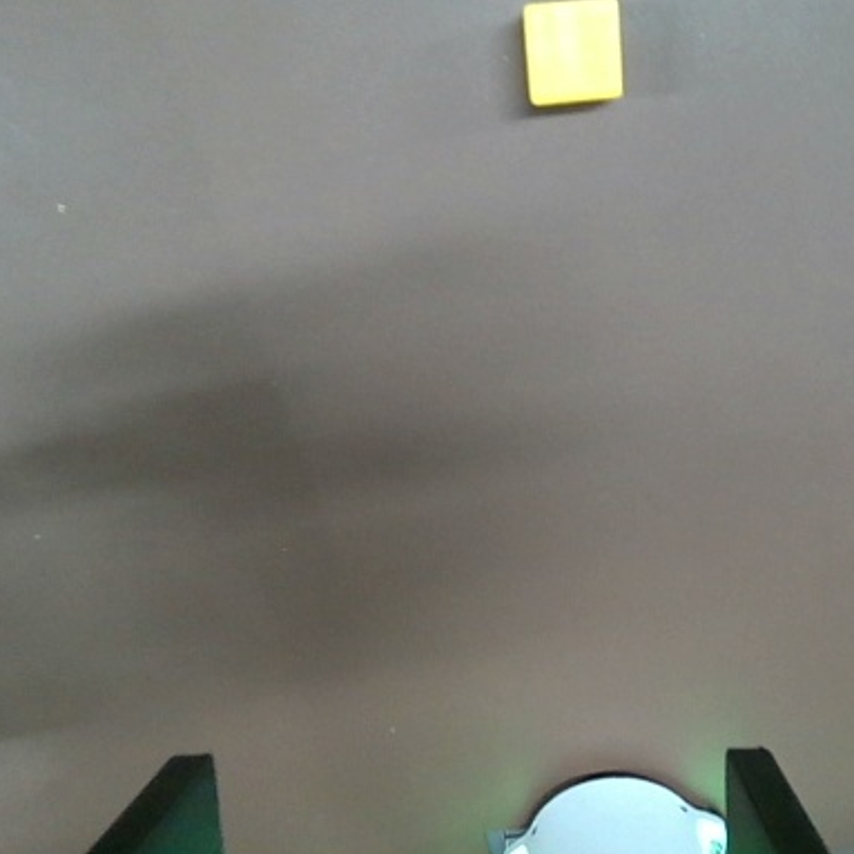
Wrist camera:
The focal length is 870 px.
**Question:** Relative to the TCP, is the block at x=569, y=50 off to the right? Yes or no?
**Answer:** yes

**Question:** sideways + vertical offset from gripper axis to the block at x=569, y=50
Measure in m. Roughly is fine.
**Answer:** right by 0.04 m and up by 0.24 m

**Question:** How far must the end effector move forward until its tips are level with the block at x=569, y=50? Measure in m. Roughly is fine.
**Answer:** 0.33 m

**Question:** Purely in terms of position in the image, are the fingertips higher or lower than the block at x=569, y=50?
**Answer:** lower

